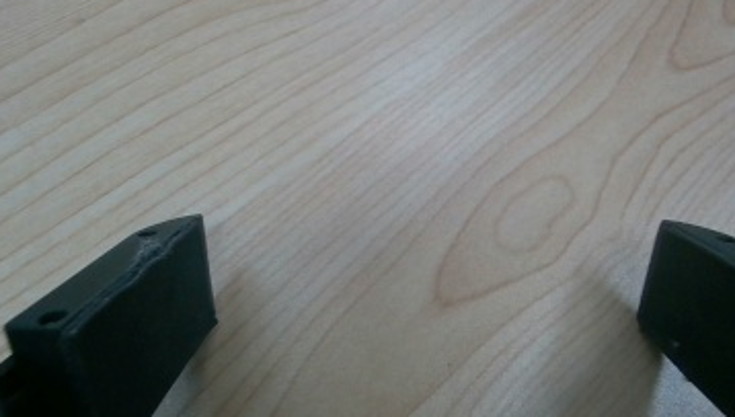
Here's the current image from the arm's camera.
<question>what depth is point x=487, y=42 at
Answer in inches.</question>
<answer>5in</answer>
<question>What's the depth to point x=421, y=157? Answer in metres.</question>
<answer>0.11m</answer>
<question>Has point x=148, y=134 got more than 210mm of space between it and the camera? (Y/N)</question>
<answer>N</answer>
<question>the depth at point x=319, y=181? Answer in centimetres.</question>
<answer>11cm</answer>
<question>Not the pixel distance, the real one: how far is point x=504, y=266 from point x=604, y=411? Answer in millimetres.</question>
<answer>35mm</answer>
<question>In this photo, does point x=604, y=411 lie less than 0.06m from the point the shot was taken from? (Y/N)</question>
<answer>N</answer>
